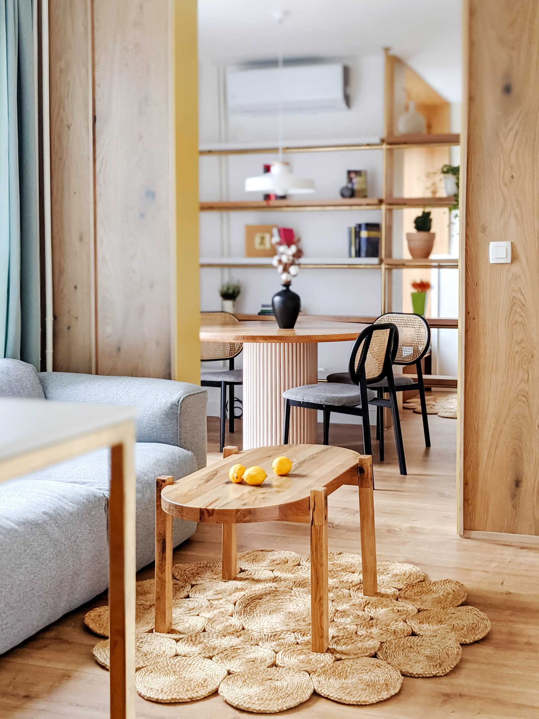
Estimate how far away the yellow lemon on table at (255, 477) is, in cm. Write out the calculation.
Edge pixels: (243, 476), (267, 476)
Physical size ≈ 6.8 cm
Size in pixels = 267 − 243 = 24 px
Focal length ≈ 780 px
Distance = focal length × physical size / size in pixels = 780 × 6.8 / 24 = 221.0 cm
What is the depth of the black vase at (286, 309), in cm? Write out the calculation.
Edge pixels: (286, 284), (286, 329)
Physical size ≈ 26.5 cm
Size in pixels = 329 − 284 = 45 px
Distance = focal length × physical size / size in pixels = 780 × 26.5 / 45 = 459.3 cm
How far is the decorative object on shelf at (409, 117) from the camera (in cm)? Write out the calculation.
Edge pixels: (411, 100), (411, 134)
Physical size ≈ 26.4 cm
Size in pixels = 134 − 100 = 34 px
Distance = focal length × physical size / size in pixels = 780 × 26.4 / 34 = 605.6 cm
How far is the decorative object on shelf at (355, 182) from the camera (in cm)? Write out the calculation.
Edge pixels: (353, 169), (353, 197)
Physical size ≈ 21.7 cm
Size in pixels = 197 − 169 = 28 px
Distance = focal length × physical size / size in pixels = 780 × 21.7 / 28 = 604.5 cm
